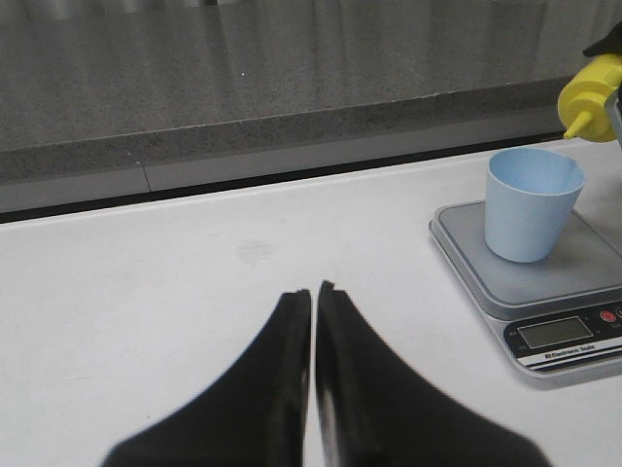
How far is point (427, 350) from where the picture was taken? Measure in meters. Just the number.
0.402

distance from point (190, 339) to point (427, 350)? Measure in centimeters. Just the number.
20.7

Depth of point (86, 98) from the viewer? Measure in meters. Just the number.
0.646

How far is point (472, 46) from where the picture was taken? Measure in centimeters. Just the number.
74.0

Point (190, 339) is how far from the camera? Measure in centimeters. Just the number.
42.6

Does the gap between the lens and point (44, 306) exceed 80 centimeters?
No

